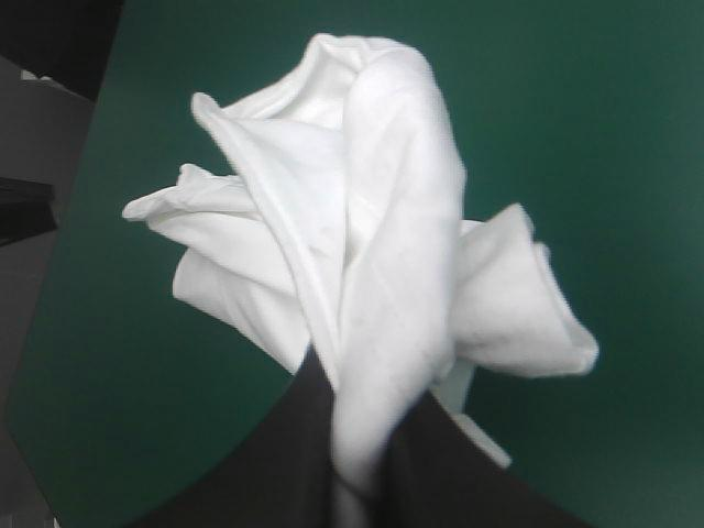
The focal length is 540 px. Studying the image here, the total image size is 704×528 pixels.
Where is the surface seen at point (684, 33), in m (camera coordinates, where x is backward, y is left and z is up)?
(-0.277, -0.169, 0.104)

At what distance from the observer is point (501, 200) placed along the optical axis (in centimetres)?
32.7

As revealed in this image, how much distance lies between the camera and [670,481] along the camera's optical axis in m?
0.246

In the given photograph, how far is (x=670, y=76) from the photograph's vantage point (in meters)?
0.278

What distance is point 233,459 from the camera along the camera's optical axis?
0.074 meters

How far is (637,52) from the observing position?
11.46 inches

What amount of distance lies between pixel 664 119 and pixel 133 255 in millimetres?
535

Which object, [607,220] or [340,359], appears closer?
[340,359]

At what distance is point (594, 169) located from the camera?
0.966 feet

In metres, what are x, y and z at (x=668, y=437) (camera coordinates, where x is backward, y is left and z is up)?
(-0.250, -0.145, -0.091)

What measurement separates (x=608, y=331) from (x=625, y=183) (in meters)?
0.077

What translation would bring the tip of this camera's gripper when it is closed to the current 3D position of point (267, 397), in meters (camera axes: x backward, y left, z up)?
(-0.303, 0.066, -0.092)

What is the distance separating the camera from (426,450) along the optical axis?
7.7 centimetres

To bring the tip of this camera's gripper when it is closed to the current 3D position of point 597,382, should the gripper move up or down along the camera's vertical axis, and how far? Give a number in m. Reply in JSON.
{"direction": "down", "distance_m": 0.040}

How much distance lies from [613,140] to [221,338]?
13.60 inches

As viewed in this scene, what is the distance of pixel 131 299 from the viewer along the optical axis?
601 millimetres

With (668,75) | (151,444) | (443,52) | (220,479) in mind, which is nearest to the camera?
(220,479)

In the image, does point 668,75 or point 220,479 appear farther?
point 668,75

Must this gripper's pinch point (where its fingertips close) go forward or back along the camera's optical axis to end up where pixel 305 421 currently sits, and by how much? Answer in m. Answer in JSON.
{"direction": "back", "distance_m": 0.038}

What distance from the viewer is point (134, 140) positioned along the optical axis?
67.0cm

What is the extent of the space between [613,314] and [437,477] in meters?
0.237

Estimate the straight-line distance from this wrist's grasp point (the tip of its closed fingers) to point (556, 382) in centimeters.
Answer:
20.0

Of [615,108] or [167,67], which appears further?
[167,67]

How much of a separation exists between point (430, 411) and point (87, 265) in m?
0.696

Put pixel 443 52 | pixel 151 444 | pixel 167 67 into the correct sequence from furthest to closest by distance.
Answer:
pixel 167 67, pixel 151 444, pixel 443 52

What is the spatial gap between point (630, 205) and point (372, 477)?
0.240 metres

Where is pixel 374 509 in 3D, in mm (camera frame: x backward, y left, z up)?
(-95, -4, -47)
